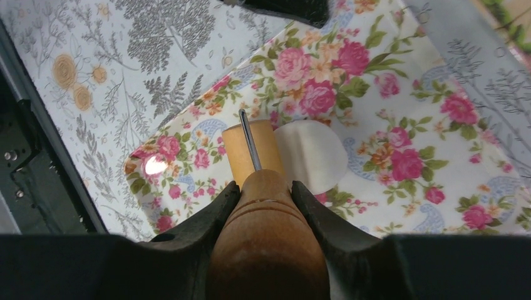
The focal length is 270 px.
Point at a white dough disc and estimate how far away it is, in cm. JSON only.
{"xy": [314, 157], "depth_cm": 22.9}
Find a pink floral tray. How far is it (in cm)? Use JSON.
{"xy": [430, 181], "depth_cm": 20.4}
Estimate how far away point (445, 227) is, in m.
0.20
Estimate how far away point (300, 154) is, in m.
0.23
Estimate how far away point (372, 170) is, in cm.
21.6
